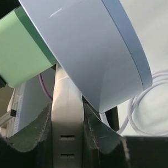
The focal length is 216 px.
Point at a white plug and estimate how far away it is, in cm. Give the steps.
Location: (67, 163)
Endpoints: (51, 119), (83, 119)
Size in the image = 83 - 51 = 32 px
True size ≈ 1.7 cm
Depth = focal length × true size / size in the image = 216 × 1.7 / 32 = 11.5 cm
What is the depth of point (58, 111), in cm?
11.5
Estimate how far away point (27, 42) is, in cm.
13.0
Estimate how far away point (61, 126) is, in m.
0.115
